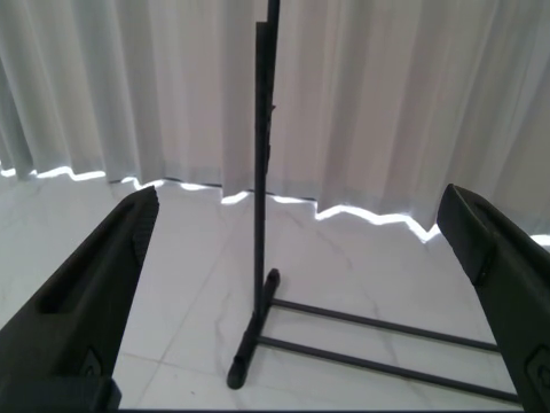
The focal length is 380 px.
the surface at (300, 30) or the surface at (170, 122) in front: The surface at (300, 30).
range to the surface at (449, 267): 4 feet.
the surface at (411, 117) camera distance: 4 feet.
